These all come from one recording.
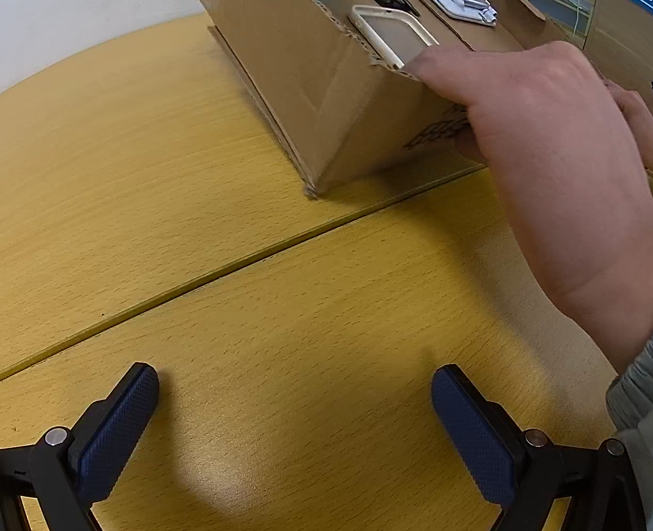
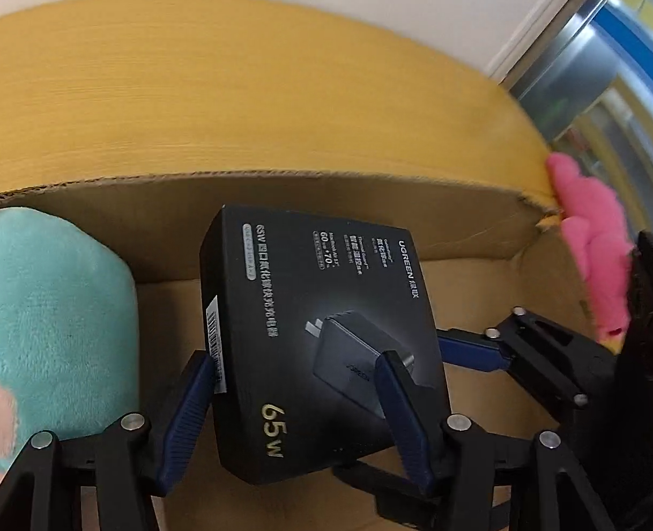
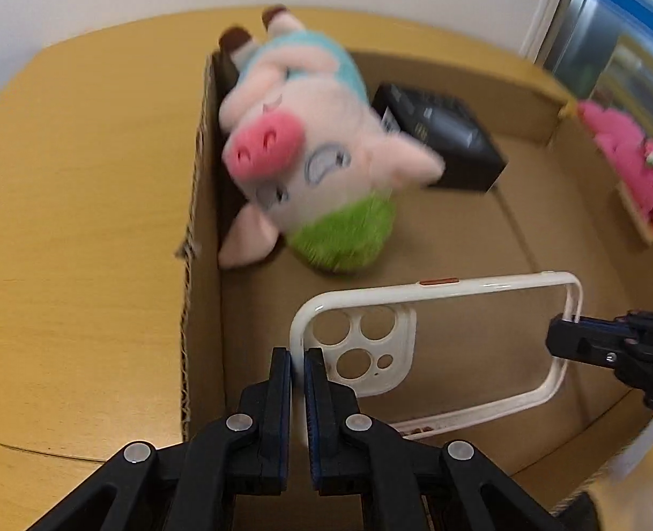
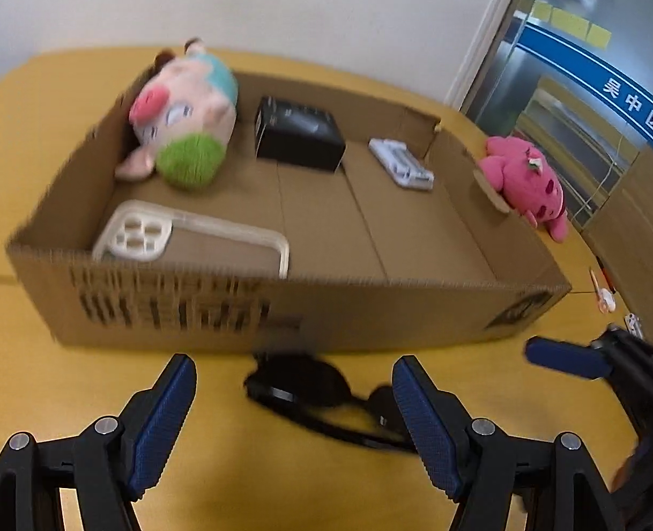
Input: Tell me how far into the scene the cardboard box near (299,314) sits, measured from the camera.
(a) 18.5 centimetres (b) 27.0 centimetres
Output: a
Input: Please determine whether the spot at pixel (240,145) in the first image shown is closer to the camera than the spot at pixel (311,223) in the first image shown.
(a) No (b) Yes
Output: a
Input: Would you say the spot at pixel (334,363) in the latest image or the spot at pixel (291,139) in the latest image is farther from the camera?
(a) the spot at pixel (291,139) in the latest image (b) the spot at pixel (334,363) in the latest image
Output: a
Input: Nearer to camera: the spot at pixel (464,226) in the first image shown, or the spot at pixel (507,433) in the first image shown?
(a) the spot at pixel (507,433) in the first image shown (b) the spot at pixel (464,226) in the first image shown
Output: a
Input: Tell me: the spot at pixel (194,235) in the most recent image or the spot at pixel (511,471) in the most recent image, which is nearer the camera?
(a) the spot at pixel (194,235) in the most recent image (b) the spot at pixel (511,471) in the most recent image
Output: b
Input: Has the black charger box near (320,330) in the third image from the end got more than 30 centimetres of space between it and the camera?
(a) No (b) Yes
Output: a
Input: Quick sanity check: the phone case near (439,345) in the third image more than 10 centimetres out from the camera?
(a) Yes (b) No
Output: a
